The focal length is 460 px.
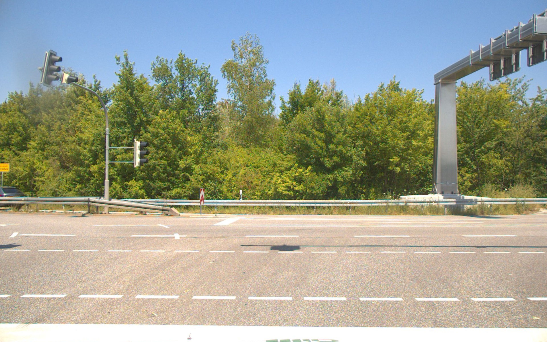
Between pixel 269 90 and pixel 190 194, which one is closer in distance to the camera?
pixel 190 194

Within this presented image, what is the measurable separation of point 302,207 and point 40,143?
25.6 meters

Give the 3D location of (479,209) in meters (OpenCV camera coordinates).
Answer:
(11.39, 2.25, 26.03)

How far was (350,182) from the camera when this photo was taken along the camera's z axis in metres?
28.6

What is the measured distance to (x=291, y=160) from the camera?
29.2 meters

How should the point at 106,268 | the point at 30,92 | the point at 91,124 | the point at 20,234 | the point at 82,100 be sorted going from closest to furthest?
the point at 106,268, the point at 20,234, the point at 91,124, the point at 82,100, the point at 30,92

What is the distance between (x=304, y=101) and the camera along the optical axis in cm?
3273

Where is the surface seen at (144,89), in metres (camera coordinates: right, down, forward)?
(-10.18, -5.71, 34.92)

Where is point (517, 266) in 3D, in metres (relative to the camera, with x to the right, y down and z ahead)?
(3.95, 1.54, 7.60)

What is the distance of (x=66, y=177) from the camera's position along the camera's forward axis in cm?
3351

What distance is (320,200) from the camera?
25974mm

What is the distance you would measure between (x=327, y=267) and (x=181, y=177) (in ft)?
77.5

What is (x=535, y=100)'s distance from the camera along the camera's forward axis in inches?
1297

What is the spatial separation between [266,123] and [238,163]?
9.74 meters

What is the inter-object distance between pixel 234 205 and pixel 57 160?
21605mm

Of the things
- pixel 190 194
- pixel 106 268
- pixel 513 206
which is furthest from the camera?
pixel 190 194

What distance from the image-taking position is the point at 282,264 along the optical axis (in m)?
7.82

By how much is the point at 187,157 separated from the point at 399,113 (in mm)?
14026

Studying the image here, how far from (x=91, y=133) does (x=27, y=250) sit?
23.4m

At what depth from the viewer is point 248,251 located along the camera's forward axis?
9.28 m

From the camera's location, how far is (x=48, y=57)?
18.4m

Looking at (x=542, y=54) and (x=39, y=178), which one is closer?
(x=542, y=54)
